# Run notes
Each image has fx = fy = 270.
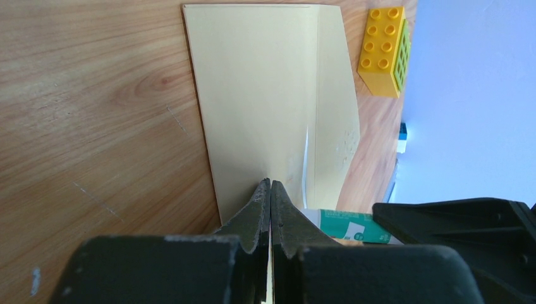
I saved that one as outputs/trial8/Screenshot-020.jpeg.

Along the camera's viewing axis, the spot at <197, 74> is ten centimetres out.
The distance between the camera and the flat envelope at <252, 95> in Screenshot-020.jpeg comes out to thirteen centimetres.
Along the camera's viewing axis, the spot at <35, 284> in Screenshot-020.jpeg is seven centimetres out.
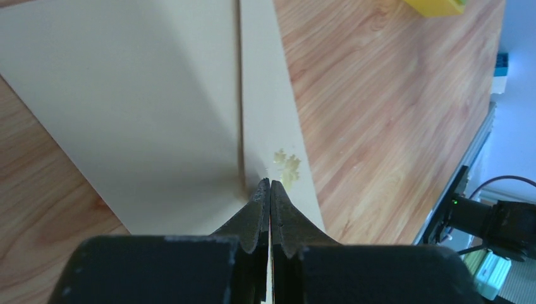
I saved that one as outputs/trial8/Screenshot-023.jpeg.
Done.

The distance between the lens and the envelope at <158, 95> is eleven centimetres.
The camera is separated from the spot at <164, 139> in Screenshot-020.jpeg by nine centimetres.
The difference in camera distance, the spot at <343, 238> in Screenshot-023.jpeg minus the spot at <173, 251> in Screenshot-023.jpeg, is twenty-three centimetres.
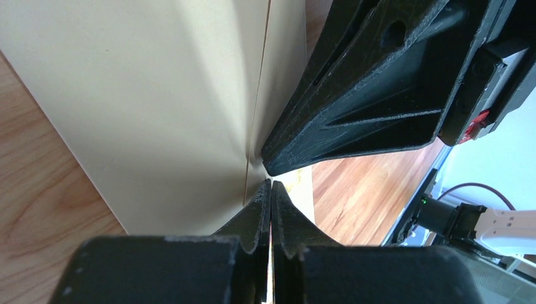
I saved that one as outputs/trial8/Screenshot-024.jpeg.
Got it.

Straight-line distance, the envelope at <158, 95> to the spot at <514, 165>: ninety centimetres.
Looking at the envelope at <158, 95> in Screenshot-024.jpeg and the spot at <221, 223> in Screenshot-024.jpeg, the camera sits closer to the envelope at <158, 95> in Screenshot-024.jpeg.
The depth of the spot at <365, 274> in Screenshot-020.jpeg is three centimetres.
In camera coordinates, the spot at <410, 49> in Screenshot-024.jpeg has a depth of ten centimetres.
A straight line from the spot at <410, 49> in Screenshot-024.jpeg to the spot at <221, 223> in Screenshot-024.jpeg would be eleven centimetres long.
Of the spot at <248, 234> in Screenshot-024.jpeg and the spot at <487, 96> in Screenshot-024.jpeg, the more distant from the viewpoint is the spot at <487, 96> in Screenshot-024.jpeg.
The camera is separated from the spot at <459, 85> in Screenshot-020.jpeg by sixty-five centimetres.
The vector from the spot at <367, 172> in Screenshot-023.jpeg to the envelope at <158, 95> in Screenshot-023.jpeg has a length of twenty-one centimetres.
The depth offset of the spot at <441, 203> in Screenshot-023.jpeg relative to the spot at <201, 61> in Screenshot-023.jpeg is thirty-eight centimetres.
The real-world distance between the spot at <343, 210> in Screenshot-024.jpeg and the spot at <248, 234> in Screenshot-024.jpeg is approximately twenty centimetres.
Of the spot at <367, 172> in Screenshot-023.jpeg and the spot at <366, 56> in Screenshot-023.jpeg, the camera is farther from the spot at <367, 172> in Screenshot-023.jpeg.
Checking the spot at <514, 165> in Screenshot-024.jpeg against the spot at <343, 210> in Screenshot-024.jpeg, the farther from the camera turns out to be the spot at <514, 165> in Screenshot-024.jpeg.
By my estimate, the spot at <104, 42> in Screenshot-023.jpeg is nine centimetres from the camera.
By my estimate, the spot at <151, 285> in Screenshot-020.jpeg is three centimetres from the camera.
